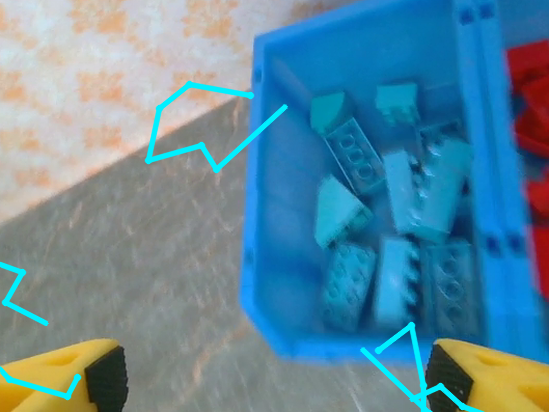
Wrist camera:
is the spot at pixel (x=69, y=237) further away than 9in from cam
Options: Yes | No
Yes
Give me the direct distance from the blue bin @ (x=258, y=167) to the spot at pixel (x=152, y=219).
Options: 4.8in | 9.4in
9.4in
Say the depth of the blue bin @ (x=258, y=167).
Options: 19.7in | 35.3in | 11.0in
11.0in
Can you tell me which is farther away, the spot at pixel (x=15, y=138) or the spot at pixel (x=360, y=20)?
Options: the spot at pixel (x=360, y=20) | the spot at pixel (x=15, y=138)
the spot at pixel (x=15, y=138)
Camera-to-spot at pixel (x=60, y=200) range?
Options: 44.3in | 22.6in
22.6in
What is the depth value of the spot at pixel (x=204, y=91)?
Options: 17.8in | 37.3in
17.8in
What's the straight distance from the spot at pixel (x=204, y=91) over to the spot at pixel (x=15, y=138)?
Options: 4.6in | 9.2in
9.2in
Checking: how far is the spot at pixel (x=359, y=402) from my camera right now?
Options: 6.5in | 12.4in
12.4in
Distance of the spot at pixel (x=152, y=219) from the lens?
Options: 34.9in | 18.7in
18.7in
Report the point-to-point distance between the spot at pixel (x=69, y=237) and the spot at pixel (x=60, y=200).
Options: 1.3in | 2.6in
2.6in
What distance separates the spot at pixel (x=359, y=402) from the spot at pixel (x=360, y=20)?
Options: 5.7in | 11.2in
11.2in
